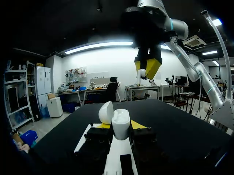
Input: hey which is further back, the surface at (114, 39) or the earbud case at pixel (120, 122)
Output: the surface at (114, 39)
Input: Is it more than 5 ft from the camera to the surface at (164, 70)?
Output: yes
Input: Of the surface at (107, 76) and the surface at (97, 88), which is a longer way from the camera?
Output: the surface at (107, 76)
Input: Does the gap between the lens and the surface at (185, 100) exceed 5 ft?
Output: yes
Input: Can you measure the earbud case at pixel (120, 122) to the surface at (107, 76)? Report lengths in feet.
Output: 10.0 ft
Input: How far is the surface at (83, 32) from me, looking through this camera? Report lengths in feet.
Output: 6.8 ft
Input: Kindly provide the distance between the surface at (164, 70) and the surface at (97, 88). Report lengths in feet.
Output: 9.8 ft
